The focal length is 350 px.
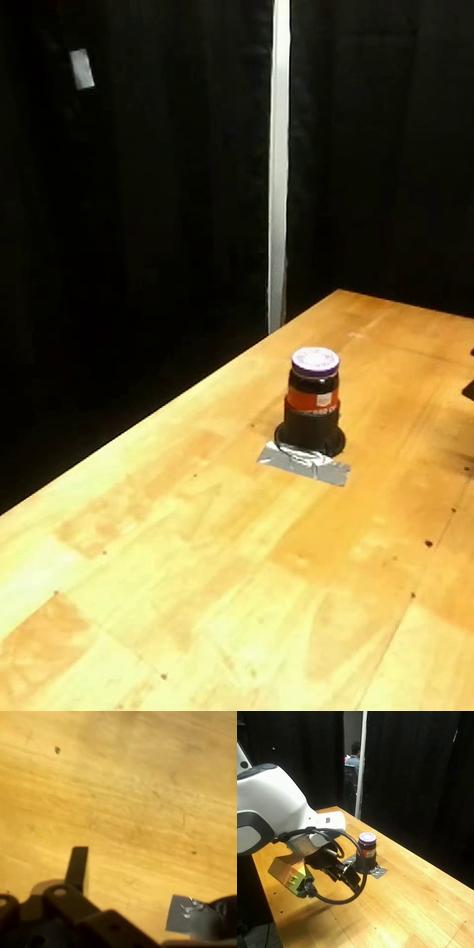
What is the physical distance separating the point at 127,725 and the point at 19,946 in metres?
0.165

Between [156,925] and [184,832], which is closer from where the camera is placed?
[184,832]

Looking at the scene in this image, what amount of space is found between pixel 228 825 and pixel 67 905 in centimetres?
19.2

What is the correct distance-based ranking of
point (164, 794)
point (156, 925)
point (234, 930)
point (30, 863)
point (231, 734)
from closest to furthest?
point (231, 734), point (164, 794), point (234, 930), point (30, 863), point (156, 925)

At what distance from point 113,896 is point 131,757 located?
0.576ft

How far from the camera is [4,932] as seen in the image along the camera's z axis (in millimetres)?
99

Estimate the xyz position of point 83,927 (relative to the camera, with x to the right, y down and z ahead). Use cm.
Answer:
(-0.9, 2.6, 9.4)

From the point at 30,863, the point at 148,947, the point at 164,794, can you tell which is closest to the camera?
the point at 148,947

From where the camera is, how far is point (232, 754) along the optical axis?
230 mm

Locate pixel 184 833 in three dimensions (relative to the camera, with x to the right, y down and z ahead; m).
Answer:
(0.053, 0.003, 0.290)

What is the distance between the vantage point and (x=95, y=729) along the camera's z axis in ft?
0.787

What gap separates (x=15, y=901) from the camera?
0.367ft

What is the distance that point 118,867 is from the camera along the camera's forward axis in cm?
33.9

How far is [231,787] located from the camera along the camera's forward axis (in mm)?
248

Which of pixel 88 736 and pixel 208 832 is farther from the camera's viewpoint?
pixel 208 832

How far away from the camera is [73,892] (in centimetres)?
12.0

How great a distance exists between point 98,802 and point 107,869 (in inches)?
3.35

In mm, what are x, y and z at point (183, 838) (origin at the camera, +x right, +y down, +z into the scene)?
(54, 7, 294)

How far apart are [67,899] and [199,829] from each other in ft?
0.615

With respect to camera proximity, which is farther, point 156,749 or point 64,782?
point 64,782

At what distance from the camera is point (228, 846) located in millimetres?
288

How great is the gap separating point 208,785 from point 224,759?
0.024m

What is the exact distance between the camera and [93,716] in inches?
9.17
